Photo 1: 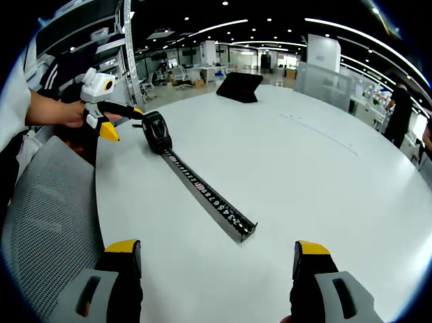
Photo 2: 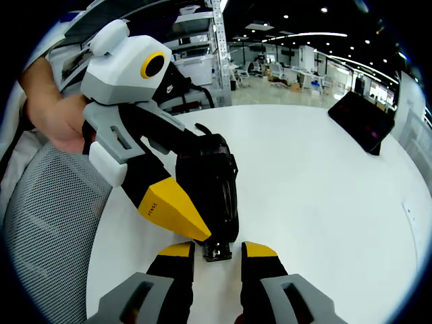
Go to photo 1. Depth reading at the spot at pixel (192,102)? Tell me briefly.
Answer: I'd estimate 58.2 centimeters.
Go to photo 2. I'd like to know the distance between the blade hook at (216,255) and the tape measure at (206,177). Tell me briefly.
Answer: Somewhere around 7.5 centimeters.
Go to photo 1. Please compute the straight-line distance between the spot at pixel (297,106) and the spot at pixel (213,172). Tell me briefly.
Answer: Looks like 51.8 centimeters.
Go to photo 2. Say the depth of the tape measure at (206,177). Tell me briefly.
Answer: Its depth is about 10.5 centimeters.
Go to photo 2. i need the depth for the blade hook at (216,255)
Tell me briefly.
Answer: It's 11.7 centimeters away.
